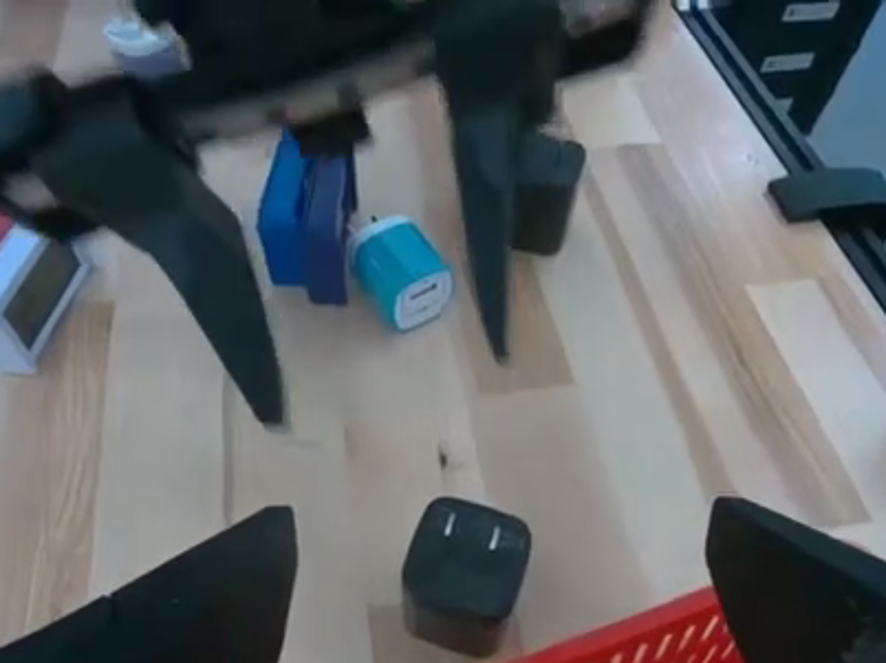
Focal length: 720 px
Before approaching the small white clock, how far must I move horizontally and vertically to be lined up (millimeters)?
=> Left: 166 mm and up: 6 mm.
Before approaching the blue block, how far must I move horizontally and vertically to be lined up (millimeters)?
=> Left: 62 mm and up: 31 mm.
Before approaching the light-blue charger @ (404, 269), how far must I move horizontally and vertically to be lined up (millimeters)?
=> Left: 27 mm and up: 11 mm.
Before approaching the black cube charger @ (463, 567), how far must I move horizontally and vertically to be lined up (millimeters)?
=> Left: 6 mm and down: 53 mm.
